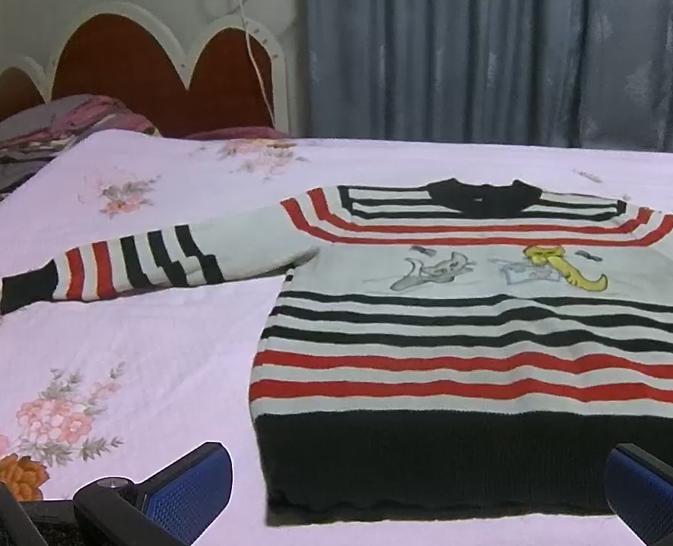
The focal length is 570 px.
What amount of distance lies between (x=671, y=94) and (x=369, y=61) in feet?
3.35

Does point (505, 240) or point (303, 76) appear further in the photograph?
point (303, 76)

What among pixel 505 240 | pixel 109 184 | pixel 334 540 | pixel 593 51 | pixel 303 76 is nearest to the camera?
pixel 334 540

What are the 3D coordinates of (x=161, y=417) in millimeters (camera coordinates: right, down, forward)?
(-140, 111, 428)

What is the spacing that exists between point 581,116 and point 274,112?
107.9 centimetres

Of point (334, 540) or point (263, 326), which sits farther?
point (263, 326)

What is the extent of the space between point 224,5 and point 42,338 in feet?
5.73

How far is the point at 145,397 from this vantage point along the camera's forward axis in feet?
1.48

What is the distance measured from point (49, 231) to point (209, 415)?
0.48m

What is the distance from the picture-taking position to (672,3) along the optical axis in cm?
144.6

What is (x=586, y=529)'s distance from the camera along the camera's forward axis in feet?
1.01

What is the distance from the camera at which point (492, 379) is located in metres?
0.43

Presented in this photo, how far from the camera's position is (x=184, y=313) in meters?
0.56

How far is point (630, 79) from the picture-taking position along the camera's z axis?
62.59 inches

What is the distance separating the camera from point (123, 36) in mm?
2001

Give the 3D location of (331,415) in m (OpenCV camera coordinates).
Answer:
(-0.005, 0.104, 0.415)

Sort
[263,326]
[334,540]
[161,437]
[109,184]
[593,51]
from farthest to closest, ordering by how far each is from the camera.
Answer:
[593,51] → [109,184] → [263,326] → [161,437] → [334,540]

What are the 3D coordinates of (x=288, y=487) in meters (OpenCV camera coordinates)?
(-0.034, 0.140, 0.360)

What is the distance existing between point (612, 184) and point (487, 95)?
115.7cm

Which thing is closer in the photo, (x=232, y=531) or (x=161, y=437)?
(x=232, y=531)

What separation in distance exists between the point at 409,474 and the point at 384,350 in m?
0.14

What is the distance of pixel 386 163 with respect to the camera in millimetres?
895

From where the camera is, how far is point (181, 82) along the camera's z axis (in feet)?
6.69
